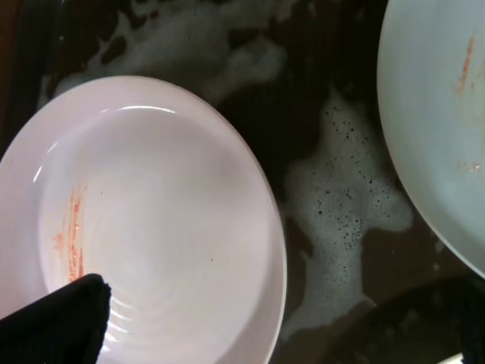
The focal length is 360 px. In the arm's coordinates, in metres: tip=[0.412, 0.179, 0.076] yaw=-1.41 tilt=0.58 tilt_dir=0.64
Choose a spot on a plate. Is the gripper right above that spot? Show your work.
Plate: at (130, 198)
Going straight down, the gripper lands at: (328, 248)
Error right in the image ≈ -0.112 m
Error up in the image ≈ 0.022 m
Image right, in the arm's axes = (cos(yaw), sin(yaw)) = (cos(-1.41), sin(-1.41)) = (0.160, -0.987)
Image up, in the arm's axes = (-sin(yaw), cos(yaw)) = (0.987, 0.160)
Move = error right · image right + error up · image up = -0.112 · (0.160, -0.987) + 0.022 · (0.987, 0.160) = (0.004, 0.114) m
Goal = tip + move = (0.412, 0.179) + (0.004, 0.114) = (0.416, 0.293) m
Length of the move = √(0.004² + 0.114²) = 0.114 m
Lined up (within 0.02 m)? 0.114 ≥ 0.02, so no
